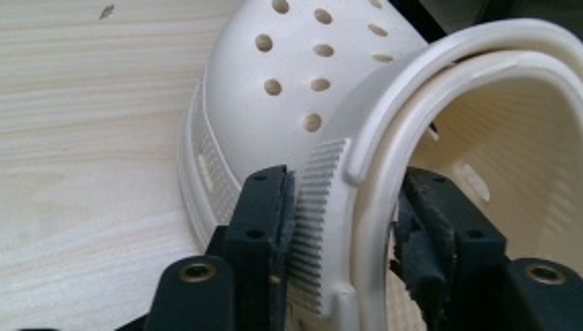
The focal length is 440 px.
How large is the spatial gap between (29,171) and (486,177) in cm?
18.8

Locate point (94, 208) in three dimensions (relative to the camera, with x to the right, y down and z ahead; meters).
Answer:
(-0.081, 0.018, 0.185)

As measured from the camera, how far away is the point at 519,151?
0.14 meters

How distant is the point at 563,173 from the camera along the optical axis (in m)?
0.12

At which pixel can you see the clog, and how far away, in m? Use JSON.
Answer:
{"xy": [305, 92], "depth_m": 0.148}

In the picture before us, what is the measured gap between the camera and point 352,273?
8.5cm

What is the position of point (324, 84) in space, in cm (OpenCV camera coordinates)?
(1.2, -2.9, 15.6)

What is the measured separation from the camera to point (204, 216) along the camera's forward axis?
6.46 inches

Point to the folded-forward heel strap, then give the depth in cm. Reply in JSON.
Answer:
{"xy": [490, 45], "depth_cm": 9.5}

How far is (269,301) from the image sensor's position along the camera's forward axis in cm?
7.5

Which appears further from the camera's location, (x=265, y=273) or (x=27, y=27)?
(x=27, y=27)

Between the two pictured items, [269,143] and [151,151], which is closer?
[269,143]

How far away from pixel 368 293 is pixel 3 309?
13.9 centimetres

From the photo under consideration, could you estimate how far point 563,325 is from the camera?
5.5 cm

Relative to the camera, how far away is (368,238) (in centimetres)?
8.5

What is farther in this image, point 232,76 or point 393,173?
point 232,76

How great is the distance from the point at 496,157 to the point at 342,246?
91 millimetres

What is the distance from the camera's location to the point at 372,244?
0.09m

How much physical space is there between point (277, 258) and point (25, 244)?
13.9 centimetres
